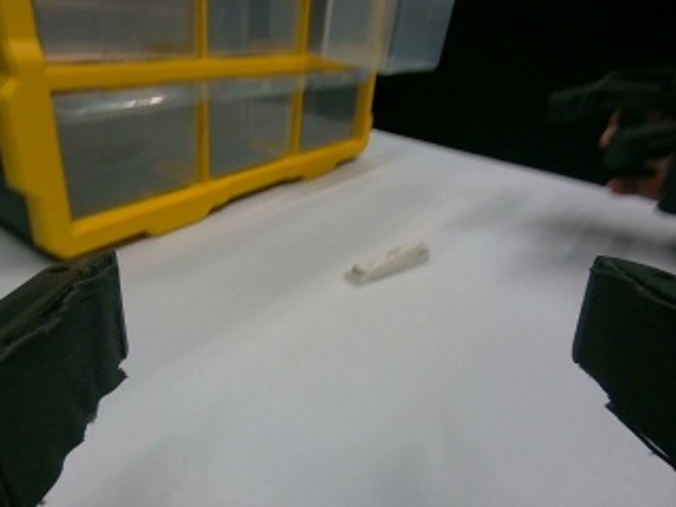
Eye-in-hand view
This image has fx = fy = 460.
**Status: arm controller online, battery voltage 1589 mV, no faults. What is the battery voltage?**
1589 mV

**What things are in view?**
Drawer cabinet, small pale clipper-like object, table, black gripper fingers, another dark device

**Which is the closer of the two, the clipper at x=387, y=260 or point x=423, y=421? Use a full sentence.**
Between the clipper at x=387, y=260 and point x=423, y=421, the one that comes first in depth is point x=423, y=421.

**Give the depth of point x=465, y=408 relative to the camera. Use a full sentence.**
By my estimate, point x=465, y=408 is 22.1 cm from the camera.

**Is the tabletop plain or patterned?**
The tabletop is plain white, with no pattern.

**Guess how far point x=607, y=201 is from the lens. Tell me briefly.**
Looking through the camera, point x=607, y=201 is about 53.4 cm away.

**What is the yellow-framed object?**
It is a small storage cabinet with clear drawers.

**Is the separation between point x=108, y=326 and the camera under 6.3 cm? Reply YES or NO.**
NO.

